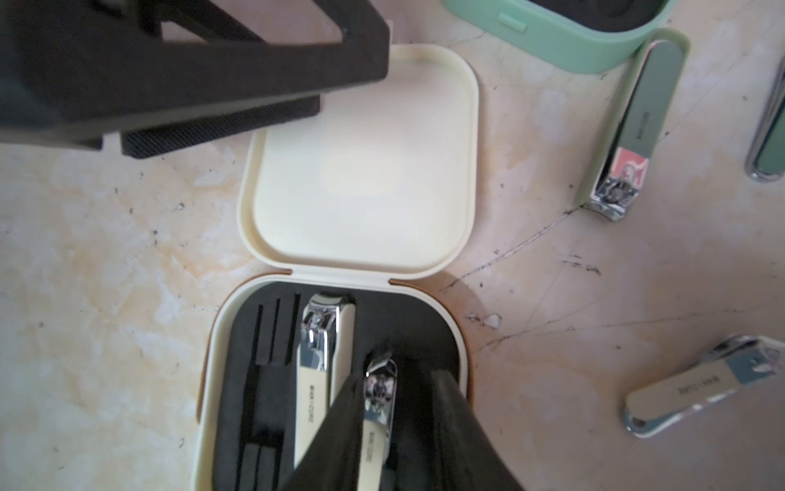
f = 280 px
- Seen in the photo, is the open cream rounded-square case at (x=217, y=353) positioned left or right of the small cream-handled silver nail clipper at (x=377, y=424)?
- left
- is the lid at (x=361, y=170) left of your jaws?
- yes
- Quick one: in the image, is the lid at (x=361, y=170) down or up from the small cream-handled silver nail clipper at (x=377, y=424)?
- up
